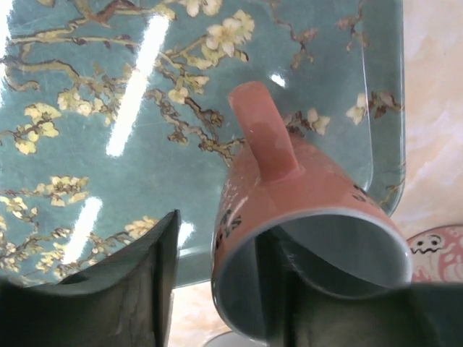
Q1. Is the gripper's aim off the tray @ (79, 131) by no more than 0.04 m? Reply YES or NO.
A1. NO

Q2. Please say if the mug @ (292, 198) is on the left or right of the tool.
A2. right

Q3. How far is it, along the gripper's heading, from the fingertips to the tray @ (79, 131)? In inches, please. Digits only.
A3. 1.8

